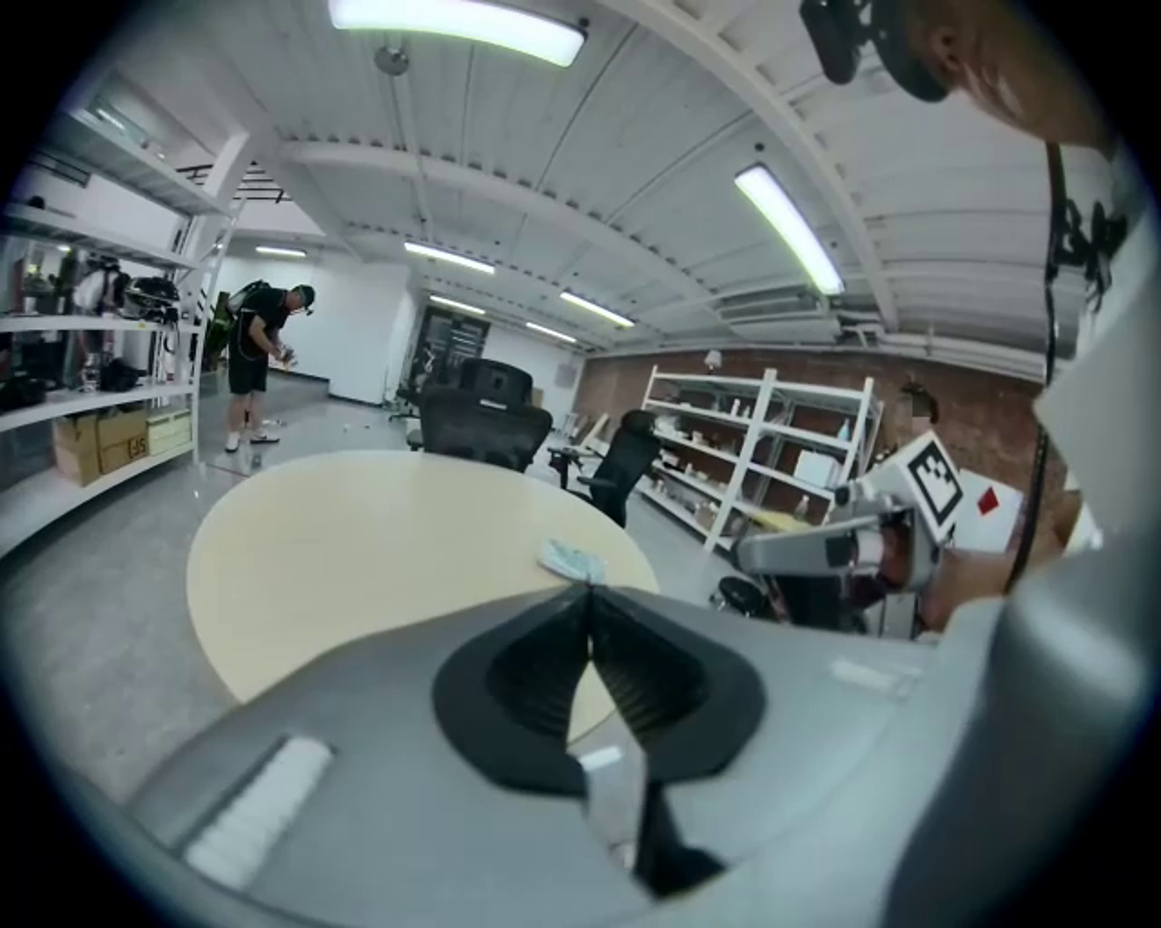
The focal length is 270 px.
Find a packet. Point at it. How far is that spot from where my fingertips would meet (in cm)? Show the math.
Where the fingertips would meet: pixel (601, 582), depth ≈ 11.0 cm
Packet: pixel (572, 562), depth ≈ 49.9 cm
Forward = object depth − fingertip depth = 49.9 − 11.0 = 38.9 cm
Right of the fingertips ≈ -2.7 cm
Down from the fingertips ≈ 14.8 cm
Total distance = √(forward² + right² + down²) = √(38.9² + (-2.7)² + 14.8²) = 41.7 cm
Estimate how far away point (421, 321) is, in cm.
470.6
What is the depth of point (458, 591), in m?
0.372
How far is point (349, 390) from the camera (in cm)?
399.9
